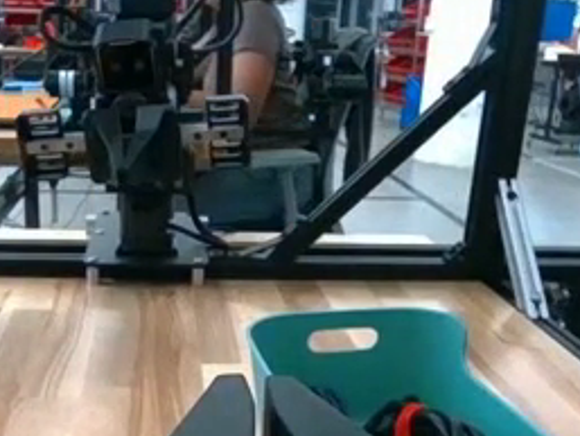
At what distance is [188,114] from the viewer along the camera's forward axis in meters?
0.610

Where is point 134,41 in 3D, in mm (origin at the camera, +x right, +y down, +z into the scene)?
(-124, -138, 581)

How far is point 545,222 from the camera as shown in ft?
12.466

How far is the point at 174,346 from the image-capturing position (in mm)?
570

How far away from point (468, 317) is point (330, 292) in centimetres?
12.9

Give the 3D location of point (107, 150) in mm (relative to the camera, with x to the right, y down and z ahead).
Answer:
(-156, -57, 614)

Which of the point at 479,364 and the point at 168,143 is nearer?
the point at 479,364

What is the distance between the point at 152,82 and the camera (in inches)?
23.73

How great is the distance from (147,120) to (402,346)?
0.918 feet

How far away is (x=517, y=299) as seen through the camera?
0.720m

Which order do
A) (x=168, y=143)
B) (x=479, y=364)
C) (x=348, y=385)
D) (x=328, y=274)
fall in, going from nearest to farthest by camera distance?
(x=348, y=385), (x=479, y=364), (x=168, y=143), (x=328, y=274)

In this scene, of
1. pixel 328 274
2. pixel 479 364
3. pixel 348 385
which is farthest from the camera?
pixel 328 274

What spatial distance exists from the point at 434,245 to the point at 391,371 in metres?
0.368

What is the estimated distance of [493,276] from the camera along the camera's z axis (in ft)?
2.540

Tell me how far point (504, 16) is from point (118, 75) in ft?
1.233

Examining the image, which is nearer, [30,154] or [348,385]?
[348,385]

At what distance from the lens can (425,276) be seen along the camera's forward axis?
77.3 cm

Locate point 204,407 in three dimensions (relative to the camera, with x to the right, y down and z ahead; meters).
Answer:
(-0.011, 0.024, 0.090)

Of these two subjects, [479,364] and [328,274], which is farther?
[328,274]

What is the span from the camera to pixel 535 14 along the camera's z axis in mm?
738

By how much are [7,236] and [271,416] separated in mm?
748

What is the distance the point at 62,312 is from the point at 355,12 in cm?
426.9

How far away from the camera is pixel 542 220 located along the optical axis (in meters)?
3.799
